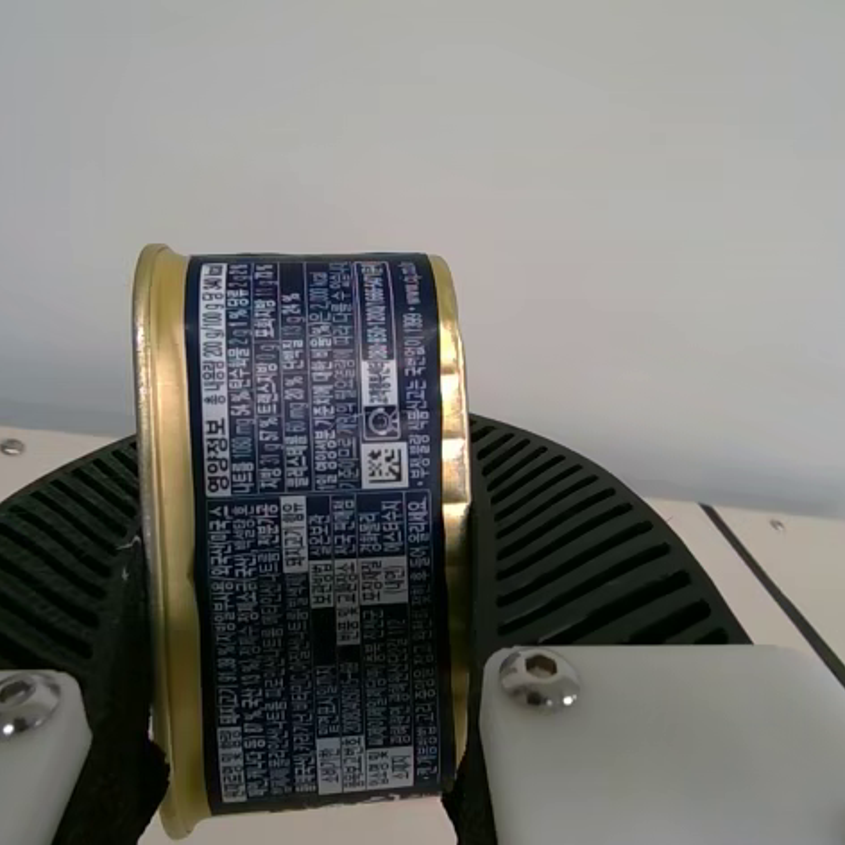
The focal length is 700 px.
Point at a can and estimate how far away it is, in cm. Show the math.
Location: (326, 537)
Edge pixels: (292, 257), (325, 804)
Apparent span = sqrt((325 - 292)^2 + (804 - 257)^2) = 548 px
Real span ≈ 8.1 cm
Distance = focal length * real span / apparent span = 700 * 8.1 / 548 = 10.3 cm
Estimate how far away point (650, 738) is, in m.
0.063
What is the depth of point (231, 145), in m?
0.419
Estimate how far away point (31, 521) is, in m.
0.098
